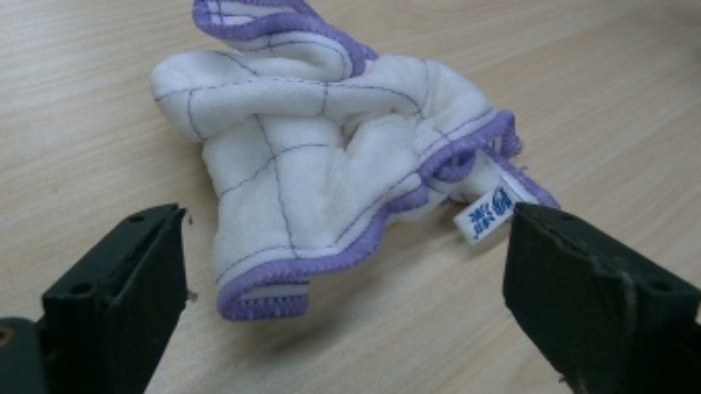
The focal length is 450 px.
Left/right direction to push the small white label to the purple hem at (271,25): left.
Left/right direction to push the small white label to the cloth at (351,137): left.
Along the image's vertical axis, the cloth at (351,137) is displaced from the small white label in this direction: up.
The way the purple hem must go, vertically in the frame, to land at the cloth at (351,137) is down.
